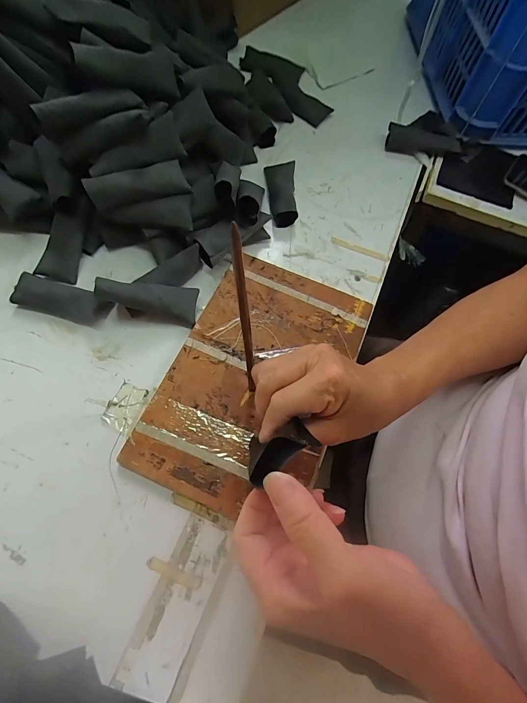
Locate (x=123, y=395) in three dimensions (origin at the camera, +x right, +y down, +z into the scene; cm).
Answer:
(-14.8, 4.7, 35.0)

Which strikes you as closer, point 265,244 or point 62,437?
point 62,437

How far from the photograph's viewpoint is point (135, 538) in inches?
11.86

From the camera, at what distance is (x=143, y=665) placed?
26.8cm

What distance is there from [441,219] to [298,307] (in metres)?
0.308

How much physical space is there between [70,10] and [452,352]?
50.7 centimetres

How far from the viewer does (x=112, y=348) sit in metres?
0.370

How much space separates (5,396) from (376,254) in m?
0.461

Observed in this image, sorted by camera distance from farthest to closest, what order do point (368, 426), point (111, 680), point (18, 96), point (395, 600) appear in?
point (18, 96)
point (111, 680)
point (368, 426)
point (395, 600)

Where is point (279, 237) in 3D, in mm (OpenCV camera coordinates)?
(21, -152, 442)

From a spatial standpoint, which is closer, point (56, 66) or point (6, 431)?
point (6, 431)

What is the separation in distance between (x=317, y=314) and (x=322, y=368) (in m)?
0.183

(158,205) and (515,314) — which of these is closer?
(515,314)

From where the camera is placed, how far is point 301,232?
0.443 meters

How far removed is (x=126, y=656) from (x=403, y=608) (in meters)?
0.258

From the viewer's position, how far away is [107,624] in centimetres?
27.7

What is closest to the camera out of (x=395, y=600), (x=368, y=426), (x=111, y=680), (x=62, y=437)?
(x=395, y=600)

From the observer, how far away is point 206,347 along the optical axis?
363mm

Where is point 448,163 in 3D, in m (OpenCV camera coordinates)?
(0.271, -0.276, 0.487)

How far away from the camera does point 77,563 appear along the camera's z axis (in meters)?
0.292

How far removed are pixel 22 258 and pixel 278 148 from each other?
0.376 m

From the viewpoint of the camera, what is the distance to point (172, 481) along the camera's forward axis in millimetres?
310

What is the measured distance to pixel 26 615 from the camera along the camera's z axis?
275 mm
